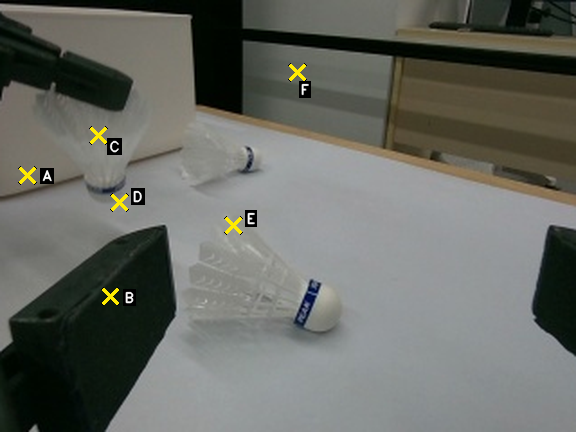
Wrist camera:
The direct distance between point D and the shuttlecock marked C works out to 107 mm.
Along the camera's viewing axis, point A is 360 mm out.
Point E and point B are 151 mm apart.
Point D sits 357 mm from the camera.
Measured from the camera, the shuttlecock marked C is 260 mm away.
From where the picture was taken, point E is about 223 mm away.
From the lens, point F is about 1660 mm away.
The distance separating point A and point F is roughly 1446 mm.
